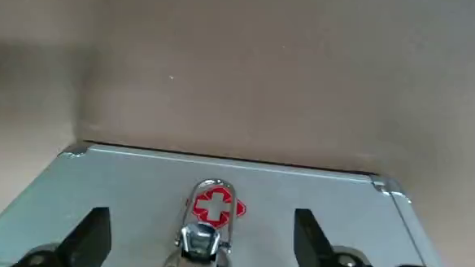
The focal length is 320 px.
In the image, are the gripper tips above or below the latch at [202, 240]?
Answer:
Above.
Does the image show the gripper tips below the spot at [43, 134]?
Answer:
Yes.
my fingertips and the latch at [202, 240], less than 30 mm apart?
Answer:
Yes.
